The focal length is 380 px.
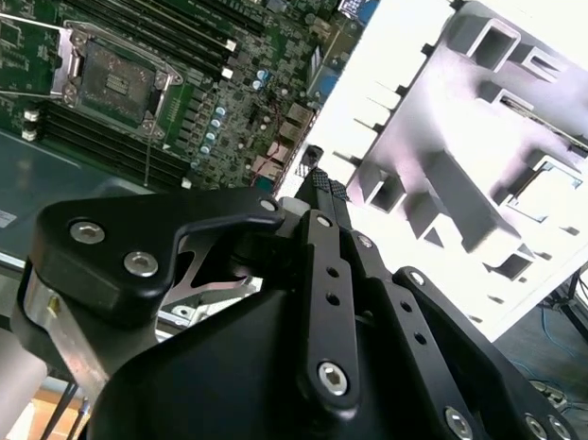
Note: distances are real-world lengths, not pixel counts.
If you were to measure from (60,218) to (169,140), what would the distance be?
30.1 cm

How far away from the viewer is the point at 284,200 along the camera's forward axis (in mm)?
133

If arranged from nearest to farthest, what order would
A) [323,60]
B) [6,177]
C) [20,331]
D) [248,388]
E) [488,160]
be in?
[248,388] < [20,331] < [323,60] < [6,177] < [488,160]

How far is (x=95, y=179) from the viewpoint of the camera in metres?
0.360

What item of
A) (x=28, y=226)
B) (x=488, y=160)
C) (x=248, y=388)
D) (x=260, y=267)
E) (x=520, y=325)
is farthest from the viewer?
(x=520, y=325)

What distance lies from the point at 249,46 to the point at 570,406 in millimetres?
2440

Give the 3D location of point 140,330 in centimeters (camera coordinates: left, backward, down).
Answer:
(3.0, -7.2, 2.1)

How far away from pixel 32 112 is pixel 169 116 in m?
0.119

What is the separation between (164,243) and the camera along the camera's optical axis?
80 millimetres

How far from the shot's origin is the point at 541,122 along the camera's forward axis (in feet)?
1.092

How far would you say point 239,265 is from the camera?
107mm

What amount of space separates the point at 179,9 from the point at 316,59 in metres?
0.127

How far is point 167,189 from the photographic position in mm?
381

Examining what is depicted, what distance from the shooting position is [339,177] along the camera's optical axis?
0.393 meters

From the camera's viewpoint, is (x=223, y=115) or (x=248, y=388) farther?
(x=223, y=115)

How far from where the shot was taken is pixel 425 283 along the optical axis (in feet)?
0.380

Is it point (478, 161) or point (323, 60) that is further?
point (478, 161)

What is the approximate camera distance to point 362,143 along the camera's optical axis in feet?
1.221

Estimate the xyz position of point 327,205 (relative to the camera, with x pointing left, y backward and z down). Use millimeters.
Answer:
(-12, -140, -5)

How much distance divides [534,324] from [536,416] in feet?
6.183

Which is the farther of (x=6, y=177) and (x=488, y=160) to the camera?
(x=488, y=160)

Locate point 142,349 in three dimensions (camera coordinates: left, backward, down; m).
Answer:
(0.028, -0.069, 0.024)

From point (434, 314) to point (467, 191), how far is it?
23.2 cm
